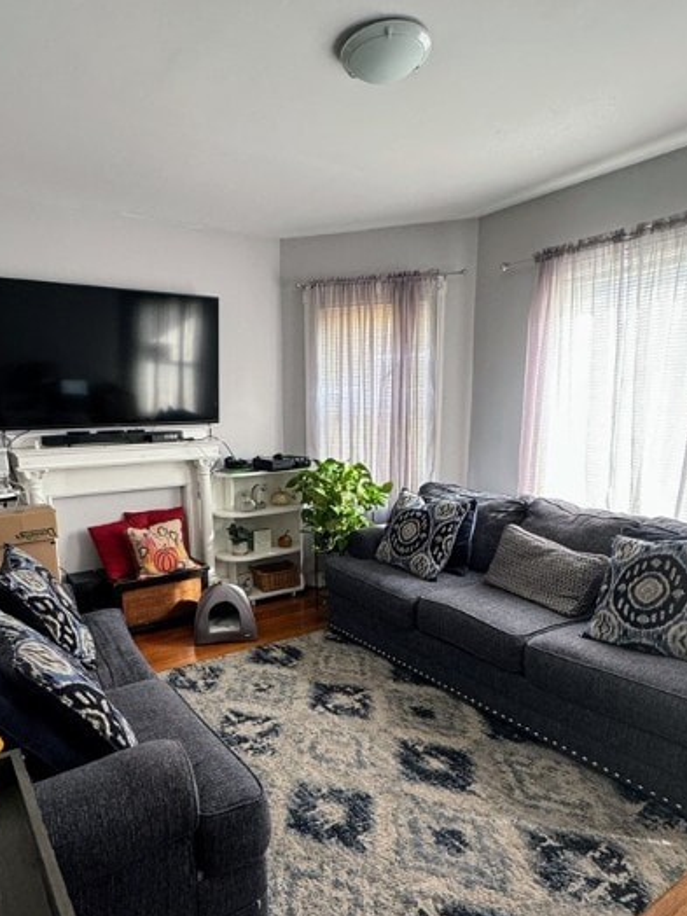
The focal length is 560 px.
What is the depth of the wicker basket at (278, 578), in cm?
395.7
